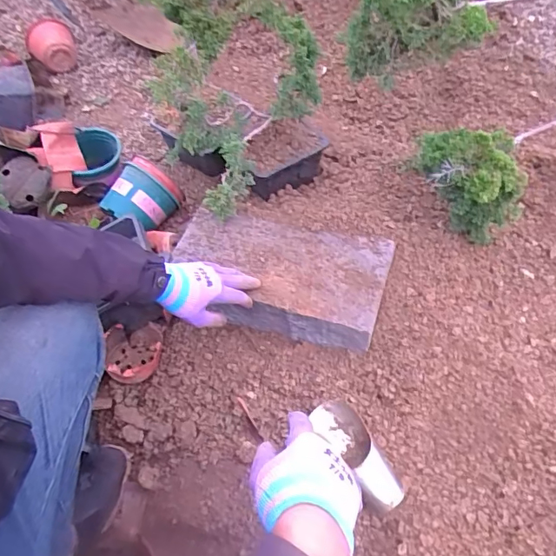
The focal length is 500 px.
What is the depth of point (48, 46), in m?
1.32
